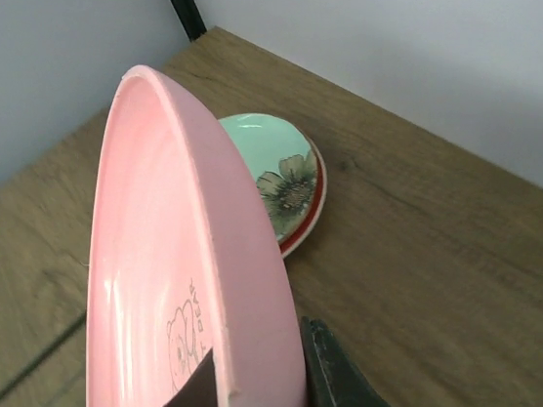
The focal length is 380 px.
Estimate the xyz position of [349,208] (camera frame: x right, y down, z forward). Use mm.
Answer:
(79, 5, 389)

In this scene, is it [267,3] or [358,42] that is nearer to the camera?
[358,42]

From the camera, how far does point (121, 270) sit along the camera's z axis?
7.65 inches

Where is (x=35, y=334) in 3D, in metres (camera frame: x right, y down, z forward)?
(-0.252, 0.140, 0.402)

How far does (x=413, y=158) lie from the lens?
1.317ft

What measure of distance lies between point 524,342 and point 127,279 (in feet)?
0.951

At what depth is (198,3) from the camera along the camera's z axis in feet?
2.090

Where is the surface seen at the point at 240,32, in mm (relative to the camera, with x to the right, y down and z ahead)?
(-48, -269, 597)

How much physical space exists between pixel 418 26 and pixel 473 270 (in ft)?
0.719

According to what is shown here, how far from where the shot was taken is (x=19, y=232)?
494 millimetres

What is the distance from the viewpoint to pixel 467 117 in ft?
1.191

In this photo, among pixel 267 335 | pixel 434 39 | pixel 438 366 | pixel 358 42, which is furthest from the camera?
pixel 358 42

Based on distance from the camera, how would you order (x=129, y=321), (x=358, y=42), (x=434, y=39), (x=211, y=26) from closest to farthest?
(x=129, y=321) → (x=434, y=39) → (x=358, y=42) → (x=211, y=26)

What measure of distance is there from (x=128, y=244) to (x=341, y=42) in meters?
0.348

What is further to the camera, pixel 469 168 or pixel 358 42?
pixel 358 42

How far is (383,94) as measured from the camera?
43.4cm

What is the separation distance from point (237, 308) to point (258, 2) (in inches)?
20.69

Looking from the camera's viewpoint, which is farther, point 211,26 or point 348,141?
point 211,26

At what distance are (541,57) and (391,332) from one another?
237mm

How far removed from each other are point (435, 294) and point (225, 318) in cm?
30.9

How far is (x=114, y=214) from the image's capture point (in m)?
0.190

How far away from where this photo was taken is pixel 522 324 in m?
0.293

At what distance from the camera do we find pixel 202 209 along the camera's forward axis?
0.204 feet
